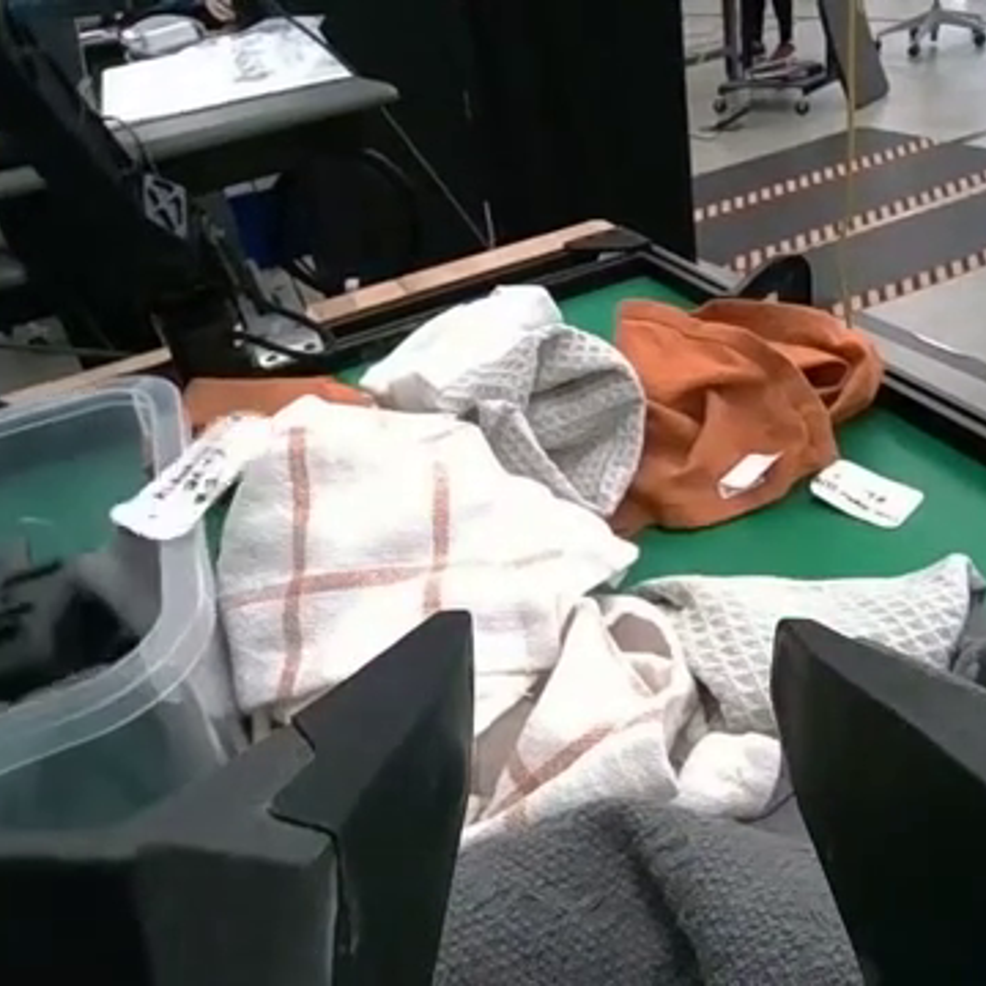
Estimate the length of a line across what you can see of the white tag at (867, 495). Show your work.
Actual span ≈ 5.1 cm
Edge pixels: (818, 475), (909, 513)
Span in pixels = sqrt((909 - 818)^2 + (513 - 475)^2) = 99 px
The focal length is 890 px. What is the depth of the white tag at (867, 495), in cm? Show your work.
Distance from the camera = focal length * actual span / span in pixels = 890 * 5.1 / 99 = 45.8 cm
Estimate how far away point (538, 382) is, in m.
0.459
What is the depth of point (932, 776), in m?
0.071
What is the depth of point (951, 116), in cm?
410.5
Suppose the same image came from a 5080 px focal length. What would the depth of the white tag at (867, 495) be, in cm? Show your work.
Distance from the camera = focal length * actual span / span in pixels = 5080 * 5.1 / 99 = 261.7 cm
